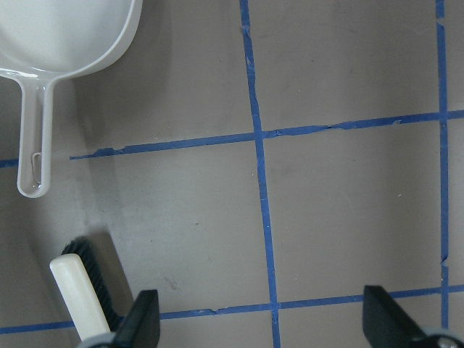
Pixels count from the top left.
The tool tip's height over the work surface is 28.8 cm.
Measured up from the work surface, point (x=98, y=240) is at 0.0 cm.
